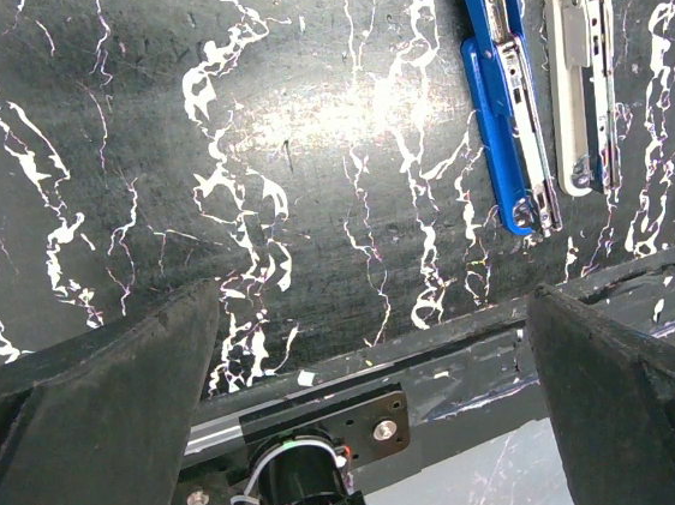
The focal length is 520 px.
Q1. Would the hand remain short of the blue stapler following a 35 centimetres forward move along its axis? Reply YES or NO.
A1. NO

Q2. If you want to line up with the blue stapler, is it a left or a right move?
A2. right

